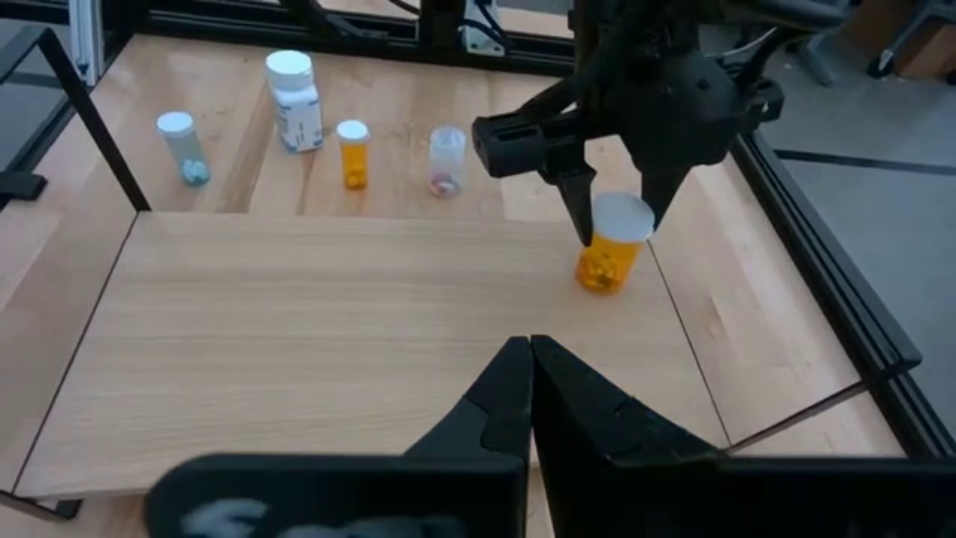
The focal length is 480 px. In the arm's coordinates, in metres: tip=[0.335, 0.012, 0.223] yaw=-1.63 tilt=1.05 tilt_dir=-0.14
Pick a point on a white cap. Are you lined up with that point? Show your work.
White cap: pixel (625, 217)
Spot straight below the gripper: (454, 533)
Offset right in the image ≈ 0.105 m
Offset up in the image ≈ 0.185 m
Image right, in the arm's axes = (cos(yaw), sin(yaw)) = (cos(-1.63), sin(-1.63)) = (-0.059, -0.998)
Image up, in the arm's axes = (-sin(yaw), cos(yaw)) = (0.998, -0.059)
Move = offset right × image right + offset up × image up = 0.105 × (-0.059, -0.998) + 0.185 × (0.998, -0.059) = (0.178, -0.116) m
Target = tip + move = (0.335, 0.012) + (0.178, -0.116) = (0.513, -0.104) m
Distance to move = √(0.178² + (-0.116)²) = 0.212 m
Lined up (within 0.02 m)? 0.212 ≥ 0.02, so no
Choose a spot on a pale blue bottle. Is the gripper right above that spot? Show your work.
Pale blue bottle: pixel (178, 145)
Spot straight below the gripper: (454, 533)
Offset right in the image ≈ -0.244 m
Offset up in the image ≈ 0.284 m
Image right, in the arm's axes = (cos(yaw), sin(yaw)) = (cos(-1.63), sin(-1.63)) = (-0.059, -0.998)
Image up, in the arm's axes = (-sin(yaw), cos(yaw)) = (0.998, -0.059)
Move = offset right × image right + offset up × image up = -0.244 × (-0.059, -0.998) + 0.284 × (0.998, -0.059) = (0.298, 0.227) m
Target = tip + move = (0.335, 0.012) + (0.298, 0.227) = (0.633, 0.239) m
Distance to move = √(0.298² + 0.227²) = 0.375 m
Lined up (within 0.02 m)? 0.375 ≥ 0.02, so no
